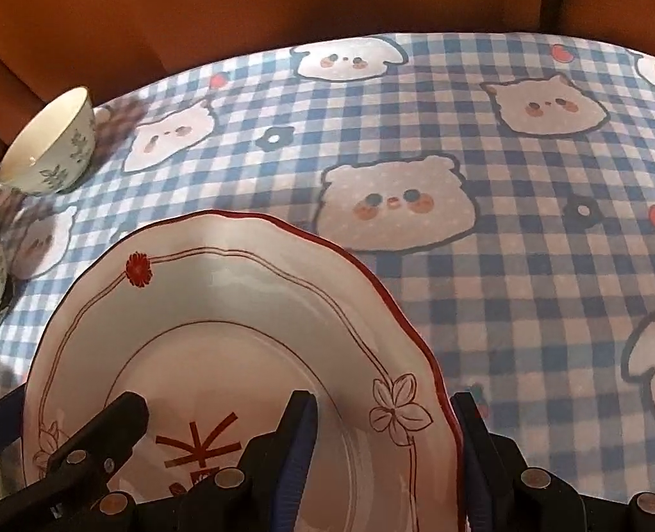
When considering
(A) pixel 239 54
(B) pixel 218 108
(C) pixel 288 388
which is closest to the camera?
(C) pixel 288 388

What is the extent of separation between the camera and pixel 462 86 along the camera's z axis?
0.964 feet

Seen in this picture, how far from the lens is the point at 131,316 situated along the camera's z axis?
0.148m

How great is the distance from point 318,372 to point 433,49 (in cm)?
31.9

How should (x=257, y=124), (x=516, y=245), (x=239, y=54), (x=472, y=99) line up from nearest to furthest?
(x=516, y=245) → (x=472, y=99) → (x=257, y=124) → (x=239, y=54)

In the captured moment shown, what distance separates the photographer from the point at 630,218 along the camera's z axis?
0.672 feet

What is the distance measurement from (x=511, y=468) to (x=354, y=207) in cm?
19.7

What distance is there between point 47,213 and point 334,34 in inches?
13.62

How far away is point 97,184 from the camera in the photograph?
33.6cm

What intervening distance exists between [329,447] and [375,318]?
46 mm

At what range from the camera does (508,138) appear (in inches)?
10.08

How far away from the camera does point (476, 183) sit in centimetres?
24.1

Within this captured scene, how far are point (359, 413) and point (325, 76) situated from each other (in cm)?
31.1

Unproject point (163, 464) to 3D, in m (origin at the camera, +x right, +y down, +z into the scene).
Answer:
(-0.066, 0.074, 0.130)

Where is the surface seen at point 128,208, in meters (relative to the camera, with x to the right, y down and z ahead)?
(-0.170, -0.051, 0.303)

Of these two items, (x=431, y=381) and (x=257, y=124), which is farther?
(x=257, y=124)

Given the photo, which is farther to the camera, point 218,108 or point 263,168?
point 218,108

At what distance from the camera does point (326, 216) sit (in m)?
0.251

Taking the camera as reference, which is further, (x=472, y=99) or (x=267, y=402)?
(x=472, y=99)

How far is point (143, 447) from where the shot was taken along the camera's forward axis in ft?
0.443

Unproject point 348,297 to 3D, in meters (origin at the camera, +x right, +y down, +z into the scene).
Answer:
(0.006, 0.009, 0.117)

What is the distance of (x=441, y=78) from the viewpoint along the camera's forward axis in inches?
11.95

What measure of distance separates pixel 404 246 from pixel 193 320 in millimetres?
131
